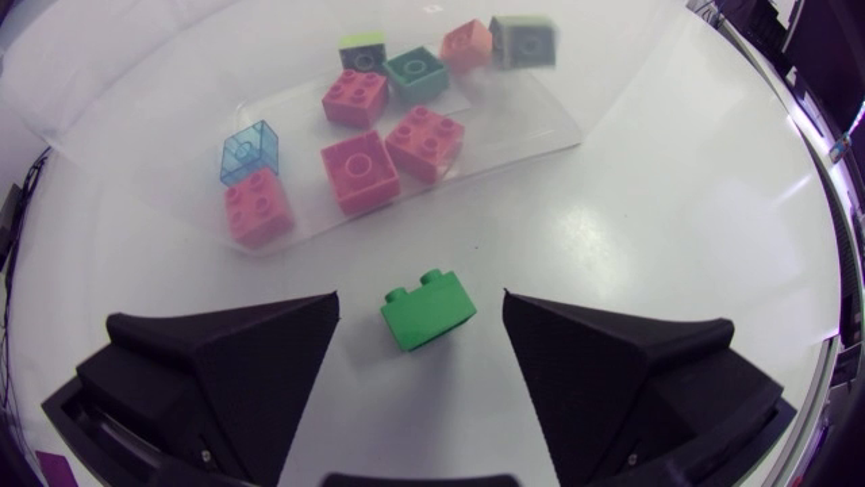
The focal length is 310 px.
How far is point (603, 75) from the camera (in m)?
0.115
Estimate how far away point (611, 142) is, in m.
0.183
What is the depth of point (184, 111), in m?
0.214
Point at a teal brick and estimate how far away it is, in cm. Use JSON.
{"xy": [425, 311], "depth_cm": 11.0}
